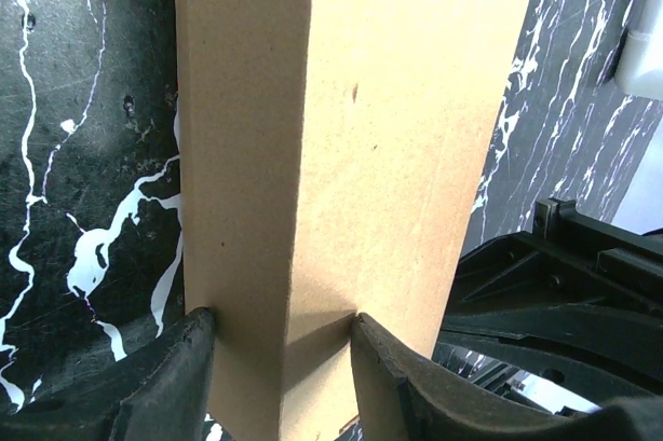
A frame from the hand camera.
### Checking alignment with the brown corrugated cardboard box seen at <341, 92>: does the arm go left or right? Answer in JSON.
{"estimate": "right"}

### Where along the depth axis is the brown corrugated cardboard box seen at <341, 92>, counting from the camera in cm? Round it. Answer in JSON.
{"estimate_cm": 10}

